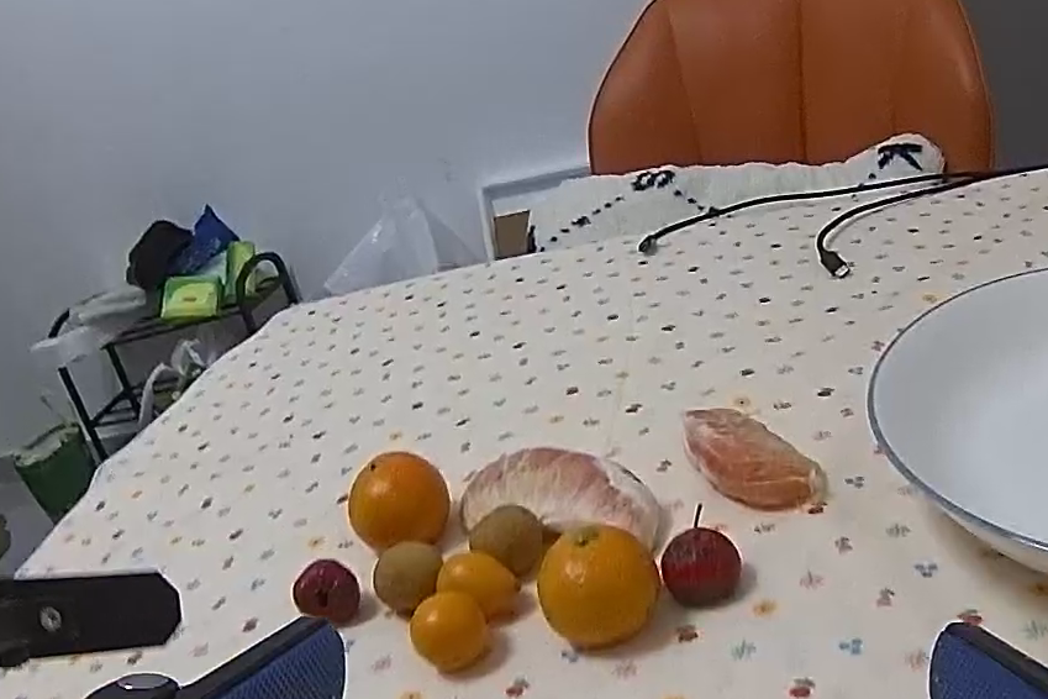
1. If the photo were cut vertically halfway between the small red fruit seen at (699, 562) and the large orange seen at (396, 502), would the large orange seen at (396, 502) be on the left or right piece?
Left.
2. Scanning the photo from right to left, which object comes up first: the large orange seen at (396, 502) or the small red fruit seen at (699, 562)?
The small red fruit.
